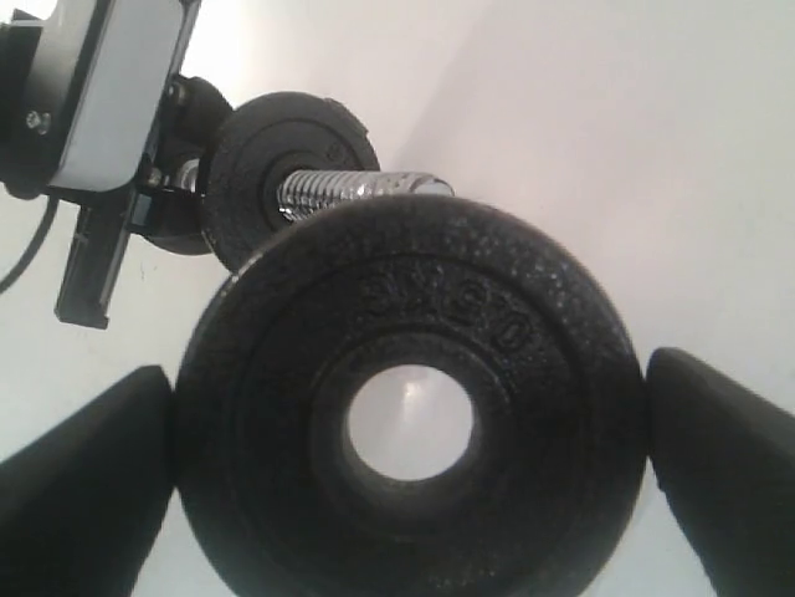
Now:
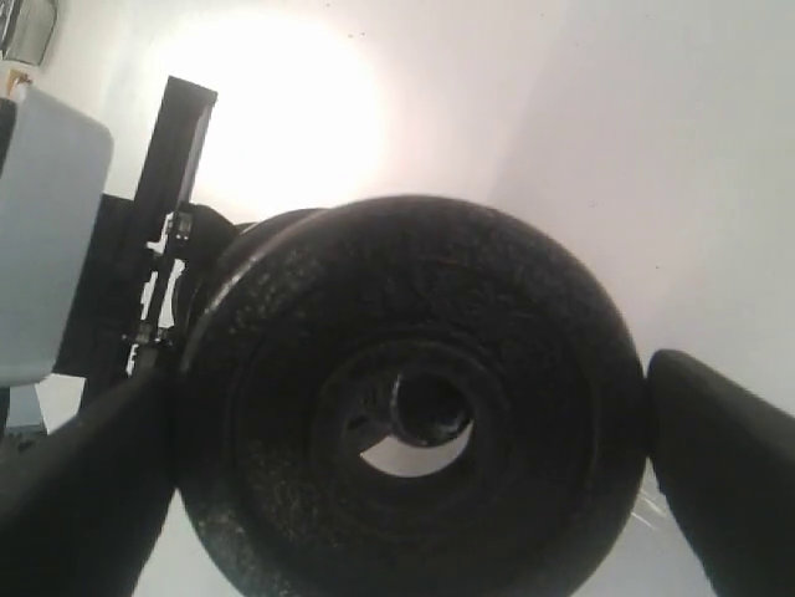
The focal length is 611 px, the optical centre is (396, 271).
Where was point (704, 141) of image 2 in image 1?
[575, 137]
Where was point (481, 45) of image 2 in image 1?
[419, 26]
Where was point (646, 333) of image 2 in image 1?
hidden
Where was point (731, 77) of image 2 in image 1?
[599, 96]
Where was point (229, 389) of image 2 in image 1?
moved
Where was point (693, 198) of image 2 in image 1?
[562, 176]
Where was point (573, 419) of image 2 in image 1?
moved
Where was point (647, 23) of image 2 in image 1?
[549, 42]
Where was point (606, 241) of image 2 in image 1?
[498, 199]
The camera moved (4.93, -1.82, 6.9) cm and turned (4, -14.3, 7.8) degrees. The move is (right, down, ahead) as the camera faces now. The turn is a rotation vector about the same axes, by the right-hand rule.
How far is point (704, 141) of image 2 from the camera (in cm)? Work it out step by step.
Match in image 1: (575, 137)
Lens distortion: small
Corrected for the turn = (575, 137) rotated by (-4, 14.3, -7.8) degrees = (733, 133)
Parallax in x = 733 - 704 = 29 px
Pixels from centre = 733 - 396 = 337 px
Depth = (focal length * move right - pixels from centre * move ahead) / parallax = (611 * 4.93 - 337 * 6.9) / 29 = (3012.23 - 2325.3) / 29 = 686.93 / 29 = 23.7 cm
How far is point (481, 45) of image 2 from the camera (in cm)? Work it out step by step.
Match in image 1: (419, 26)
Lens distortion: small
Corrected for the turn = (419, 26) rotated by (-4, 14.3, -7.8) degrees = (542, 56)
Parallax in x = 542 - 481 = 61 px
Pixels from centre = 542 - 396 = 146 px
Depth = (focal length * move right - pixels from centre * move ahead) / parallax = (611 * 4.93 - 146 * 6.9) / 61 = (3012.23 - 1007.4) / 61 = 2004.83 / 61 = 32.9 cm
